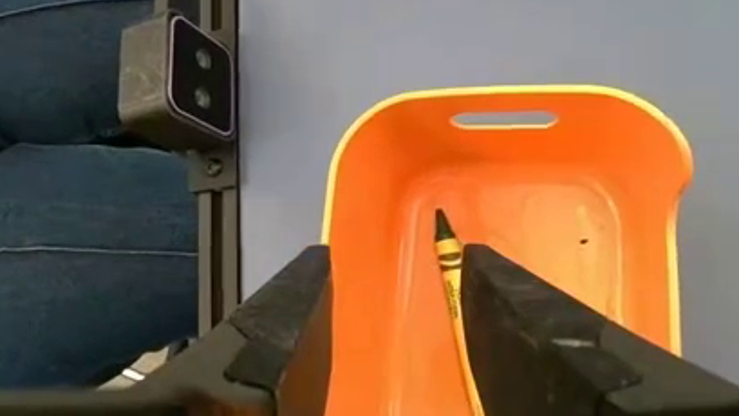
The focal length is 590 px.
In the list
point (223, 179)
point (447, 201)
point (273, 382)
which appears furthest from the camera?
point (223, 179)

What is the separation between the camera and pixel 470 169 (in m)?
0.228

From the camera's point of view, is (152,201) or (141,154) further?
(141,154)

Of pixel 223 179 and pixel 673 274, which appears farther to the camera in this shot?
pixel 223 179

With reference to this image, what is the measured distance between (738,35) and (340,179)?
0.517 feet

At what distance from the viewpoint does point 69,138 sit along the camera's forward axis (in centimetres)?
52.5

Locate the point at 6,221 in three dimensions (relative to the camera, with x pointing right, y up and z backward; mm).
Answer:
(-282, -11, -446)

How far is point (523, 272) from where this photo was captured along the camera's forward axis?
9.2 cm

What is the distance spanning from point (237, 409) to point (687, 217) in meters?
0.203

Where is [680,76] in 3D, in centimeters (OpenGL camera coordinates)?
(11.6, 4.9, -22.1)

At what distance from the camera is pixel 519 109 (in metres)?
0.183

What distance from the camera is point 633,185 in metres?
0.200

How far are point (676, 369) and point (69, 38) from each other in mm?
551

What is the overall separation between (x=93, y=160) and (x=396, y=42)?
337 millimetres

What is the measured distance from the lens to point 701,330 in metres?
0.205

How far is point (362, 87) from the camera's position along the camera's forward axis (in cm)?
25.9

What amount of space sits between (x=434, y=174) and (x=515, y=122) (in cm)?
4.1

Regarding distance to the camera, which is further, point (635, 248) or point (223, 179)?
point (223, 179)

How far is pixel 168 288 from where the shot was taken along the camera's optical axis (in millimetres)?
457

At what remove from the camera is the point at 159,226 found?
0.459m

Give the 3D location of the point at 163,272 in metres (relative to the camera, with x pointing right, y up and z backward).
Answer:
(-0.160, -0.049, -0.454)

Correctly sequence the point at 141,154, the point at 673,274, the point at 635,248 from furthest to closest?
the point at 141,154 > the point at 635,248 > the point at 673,274

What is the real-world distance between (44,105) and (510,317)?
528mm
